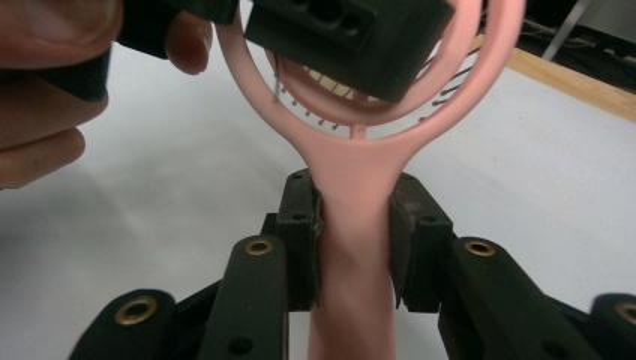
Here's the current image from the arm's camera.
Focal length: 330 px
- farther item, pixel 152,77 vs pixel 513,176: Pixel 152,77
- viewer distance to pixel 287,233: 0.073 metres
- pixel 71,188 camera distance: 0.212 metres
